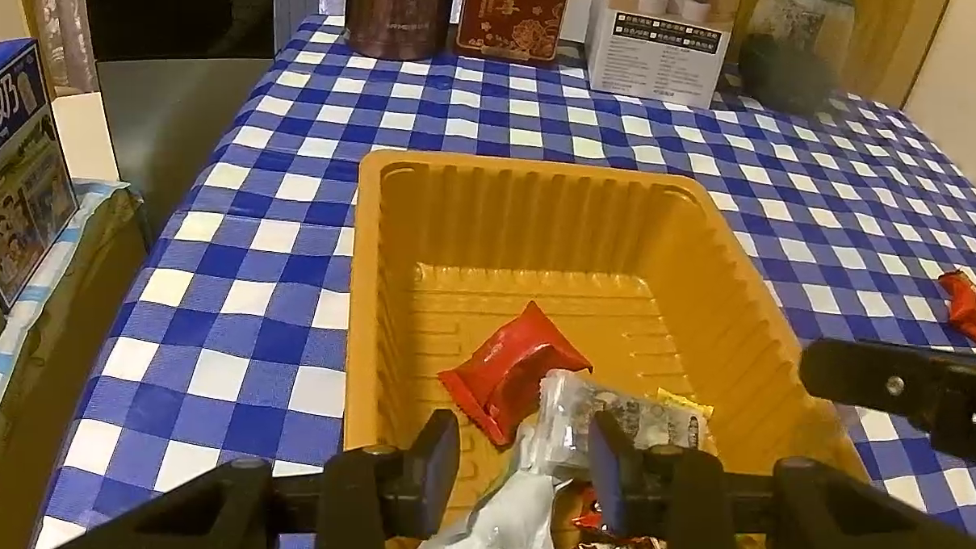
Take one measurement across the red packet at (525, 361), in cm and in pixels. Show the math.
Real size ≈ 6.0 cm
Edge pixels: (467, 415), (559, 331)
Size in the image = √((559 − 467)² + (415 − 331)²) = 125 px
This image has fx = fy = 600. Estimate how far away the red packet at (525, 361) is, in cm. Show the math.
Depth = focal length × real size / size in the image = 600 × 6.0 / 125 = 28.8 cm
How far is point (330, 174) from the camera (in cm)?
41.6
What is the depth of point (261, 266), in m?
0.337
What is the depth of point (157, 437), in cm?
24.0
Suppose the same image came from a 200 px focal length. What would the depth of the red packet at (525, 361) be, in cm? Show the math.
Depth = focal length × real size / size in the image = 200 × 6.0 / 125 = 9.6 cm
